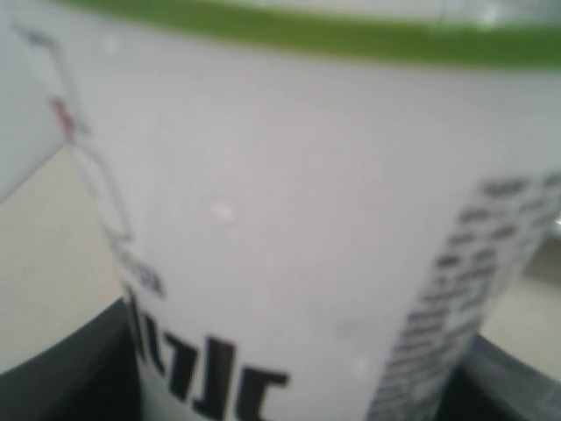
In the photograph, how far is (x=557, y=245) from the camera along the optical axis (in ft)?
0.546

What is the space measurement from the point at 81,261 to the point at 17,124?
13.7 cm

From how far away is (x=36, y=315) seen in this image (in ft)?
0.734

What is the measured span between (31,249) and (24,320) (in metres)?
0.055

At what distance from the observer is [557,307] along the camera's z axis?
0.494 ft

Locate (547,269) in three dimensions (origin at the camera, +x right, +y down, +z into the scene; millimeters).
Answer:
(99, 29, 161)

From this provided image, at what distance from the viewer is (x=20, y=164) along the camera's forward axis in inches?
12.76

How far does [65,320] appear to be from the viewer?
21.6 centimetres

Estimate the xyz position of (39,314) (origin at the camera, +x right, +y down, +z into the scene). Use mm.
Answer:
(-123, 63, 224)

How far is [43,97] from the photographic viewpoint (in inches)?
12.87

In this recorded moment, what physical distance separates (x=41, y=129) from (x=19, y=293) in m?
0.144

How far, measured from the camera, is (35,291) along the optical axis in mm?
237

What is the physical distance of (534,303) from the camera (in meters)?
0.154

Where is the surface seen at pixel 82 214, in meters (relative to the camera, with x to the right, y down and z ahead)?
(-0.124, 0.015, 0.276)

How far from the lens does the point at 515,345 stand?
0.146 m
